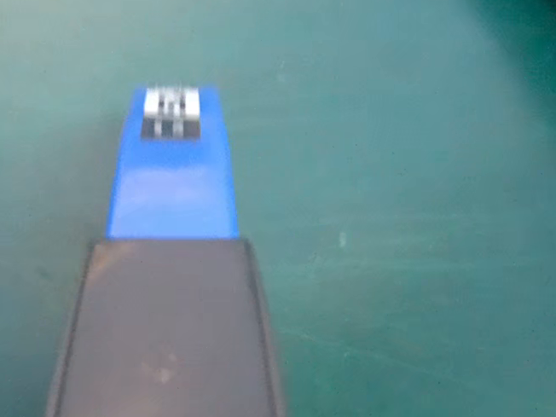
Can you estimate how far the point at (495, 139) is from the point at (340, 150) in cm? Answer: 5.6 cm
What's the distance from my viewpoint to the point at (321, 323) in cm? Answer: 16.1 cm
Give me the depth of the point at (226, 230). Use cm. Answer: 9.3 cm
depth of the point at (498, 282)
Use cm. Answer: 18.3 cm
Find the depth of the point at (495, 139). Use cm. Answer: 21.8 cm
Which is closer to where the photo was taken from, the point at (290, 332) or the point at (340, 150)? Answer: The point at (290, 332)
I want to know how far the point at (73, 46) is from the camera. Use cm. Answer: 20.0 cm
